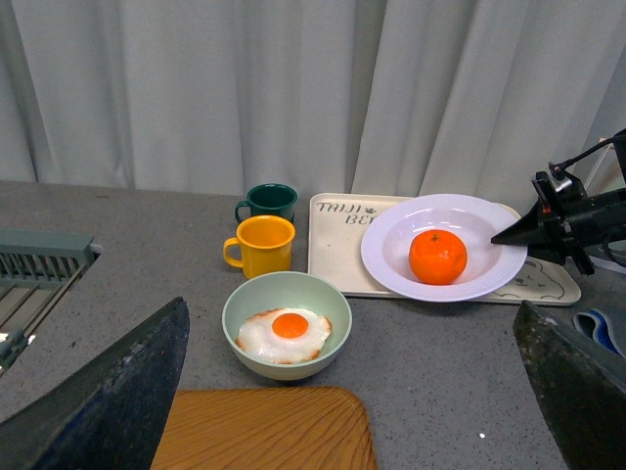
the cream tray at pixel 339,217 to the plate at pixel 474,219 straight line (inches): 8.6
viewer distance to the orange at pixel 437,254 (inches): 20.2
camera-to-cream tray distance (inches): 26.8
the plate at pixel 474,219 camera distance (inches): 22.9
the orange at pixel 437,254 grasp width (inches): 2.9
